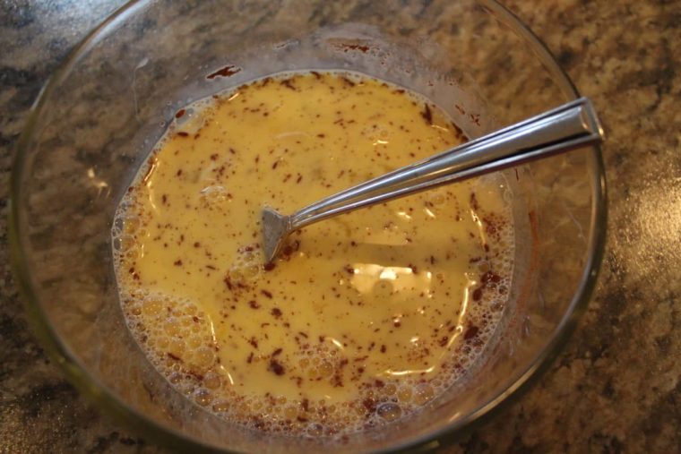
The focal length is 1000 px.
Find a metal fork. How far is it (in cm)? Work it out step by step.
Pixel: (450, 167)
Edge pixels: (264, 232), (595, 116)
Size in the image = sqrt((595 - 264)**2 + (232 - 116)**2) = 351 px
Real size ~ 12.1 cm
Depth = focal length * real size / size in the image = 1000 * 12.1 / 351 = 34.5 cm
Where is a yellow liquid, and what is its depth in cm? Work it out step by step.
Pixel: (330, 274)
Edge pixels: (120, 218), (502, 295)
Size in the image = sqrt((502 - 120)**2 + (295 - 218)**2) = 390 px
Real size ~ 16.6 cm
Depth = focal length * real size / size in the image = 1000 * 16.6 / 390 = 42.6 cm
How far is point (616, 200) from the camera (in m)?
0.446
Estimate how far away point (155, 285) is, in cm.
42.9
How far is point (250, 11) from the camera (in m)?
0.489
